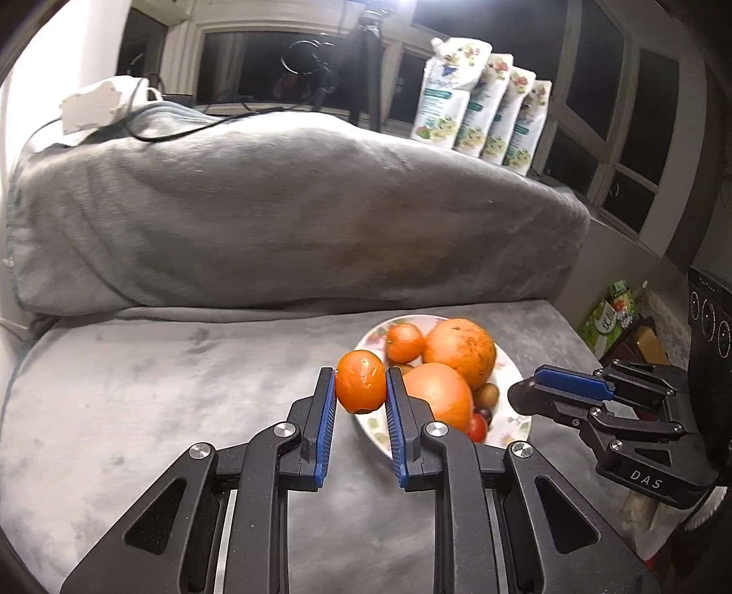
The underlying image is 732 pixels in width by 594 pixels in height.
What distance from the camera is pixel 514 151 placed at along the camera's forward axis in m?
0.445

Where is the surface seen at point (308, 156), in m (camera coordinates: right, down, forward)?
(-0.043, -0.120, 0.206)

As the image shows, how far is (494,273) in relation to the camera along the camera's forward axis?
366 millimetres

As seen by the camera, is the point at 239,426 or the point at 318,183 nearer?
the point at 239,426

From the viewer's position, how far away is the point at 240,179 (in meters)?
0.196

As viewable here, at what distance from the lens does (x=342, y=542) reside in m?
0.142

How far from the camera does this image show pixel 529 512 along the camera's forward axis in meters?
0.042

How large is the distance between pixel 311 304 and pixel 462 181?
0.213 meters

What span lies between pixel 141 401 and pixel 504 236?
1.467 ft

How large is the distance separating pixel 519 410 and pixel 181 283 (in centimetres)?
31.6

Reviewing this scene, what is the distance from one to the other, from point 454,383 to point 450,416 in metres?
0.027

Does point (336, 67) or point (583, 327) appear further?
point (583, 327)

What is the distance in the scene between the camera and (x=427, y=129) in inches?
15.86

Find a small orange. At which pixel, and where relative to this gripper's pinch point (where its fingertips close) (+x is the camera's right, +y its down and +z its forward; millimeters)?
(360, 382), offset (0, -3, -21)

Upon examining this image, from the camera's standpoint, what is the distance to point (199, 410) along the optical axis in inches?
7.75

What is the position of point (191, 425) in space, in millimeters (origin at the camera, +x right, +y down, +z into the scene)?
(-139, 100, 185)

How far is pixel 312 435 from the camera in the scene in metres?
0.077

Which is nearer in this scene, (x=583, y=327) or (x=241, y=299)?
(x=241, y=299)
